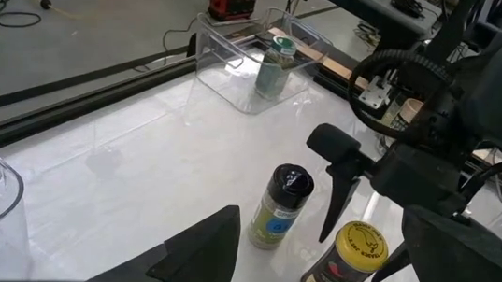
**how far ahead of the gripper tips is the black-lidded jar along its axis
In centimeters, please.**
17.8 cm

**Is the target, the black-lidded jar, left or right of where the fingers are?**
left

